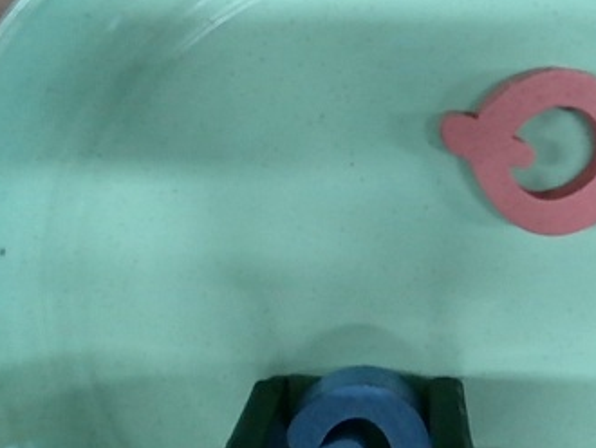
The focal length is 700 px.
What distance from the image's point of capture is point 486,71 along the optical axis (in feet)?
0.43

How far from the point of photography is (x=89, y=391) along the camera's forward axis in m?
0.17

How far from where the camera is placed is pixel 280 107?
14.1 cm

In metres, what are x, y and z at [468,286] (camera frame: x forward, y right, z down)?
(0.147, 0.036, 0.013)

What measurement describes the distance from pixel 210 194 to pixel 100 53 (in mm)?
35

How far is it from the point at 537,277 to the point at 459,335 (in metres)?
0.02

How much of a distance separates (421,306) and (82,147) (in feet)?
0.25

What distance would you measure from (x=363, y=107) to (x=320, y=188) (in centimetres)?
1.9

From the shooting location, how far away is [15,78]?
0.13 metres

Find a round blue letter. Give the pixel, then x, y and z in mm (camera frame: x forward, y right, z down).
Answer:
[354,436], at (156, 13, 46)

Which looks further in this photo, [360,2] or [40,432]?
[40,432]

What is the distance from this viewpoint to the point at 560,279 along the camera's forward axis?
0.467 feet

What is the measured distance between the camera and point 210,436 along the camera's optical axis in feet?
0.56

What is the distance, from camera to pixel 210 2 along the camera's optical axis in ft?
0.44

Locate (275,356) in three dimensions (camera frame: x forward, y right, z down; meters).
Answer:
(0.160, -0.005, 0.029)

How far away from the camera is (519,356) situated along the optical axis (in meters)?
0.15

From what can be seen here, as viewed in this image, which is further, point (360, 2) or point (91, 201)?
point (91, 201)

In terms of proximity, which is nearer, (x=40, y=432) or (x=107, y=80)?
(x=107, y=80)

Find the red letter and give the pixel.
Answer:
[548,149]
